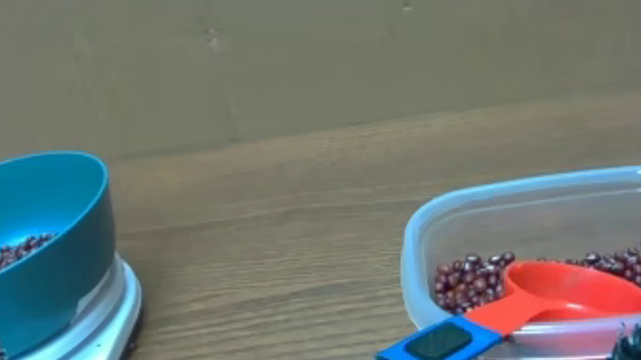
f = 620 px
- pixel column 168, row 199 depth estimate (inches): 22.6
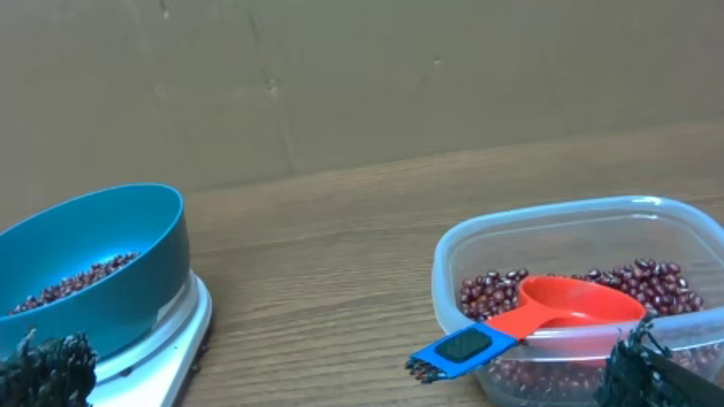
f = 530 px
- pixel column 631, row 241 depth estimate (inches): 13.3
